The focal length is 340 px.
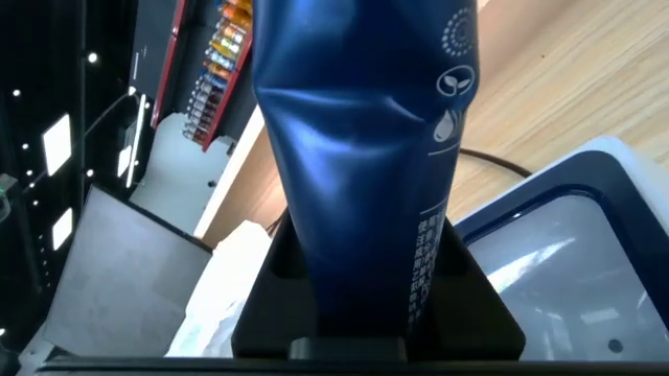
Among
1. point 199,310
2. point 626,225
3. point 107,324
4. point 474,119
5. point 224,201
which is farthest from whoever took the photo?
point 107,324

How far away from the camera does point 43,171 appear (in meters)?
3.409

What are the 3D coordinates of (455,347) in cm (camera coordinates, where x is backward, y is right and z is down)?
(-6.5, 2.3, 3.1)

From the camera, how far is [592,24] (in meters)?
0.233

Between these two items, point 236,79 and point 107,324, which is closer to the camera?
point 107,324

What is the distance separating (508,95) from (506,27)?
0.090 m

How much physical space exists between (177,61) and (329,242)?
2230mm

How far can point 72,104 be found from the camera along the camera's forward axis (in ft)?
11.080

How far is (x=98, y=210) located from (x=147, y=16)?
1.750m

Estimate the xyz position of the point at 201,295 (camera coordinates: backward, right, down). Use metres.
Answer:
(-0.427, -0.166, 0.136)

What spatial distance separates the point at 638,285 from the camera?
0.094 m

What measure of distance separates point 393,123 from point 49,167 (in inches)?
176.74

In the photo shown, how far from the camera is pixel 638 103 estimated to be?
7.22 inches

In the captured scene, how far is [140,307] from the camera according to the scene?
27.71 inches

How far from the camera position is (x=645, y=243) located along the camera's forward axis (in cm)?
9.5

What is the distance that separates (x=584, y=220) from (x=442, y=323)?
7.6cm

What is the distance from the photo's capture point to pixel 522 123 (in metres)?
0.254

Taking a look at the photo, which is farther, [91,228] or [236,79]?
[236,79]

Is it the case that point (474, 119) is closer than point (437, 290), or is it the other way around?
point (437, 290)

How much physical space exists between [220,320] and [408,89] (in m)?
0.440

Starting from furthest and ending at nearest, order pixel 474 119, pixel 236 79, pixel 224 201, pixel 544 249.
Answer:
pixel 236 79, pixel 224 201, pixel 474 119, pixel 544 249

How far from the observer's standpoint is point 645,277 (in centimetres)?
9.3

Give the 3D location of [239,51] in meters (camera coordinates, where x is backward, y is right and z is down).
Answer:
(-1.851, -0.510, -0.733)
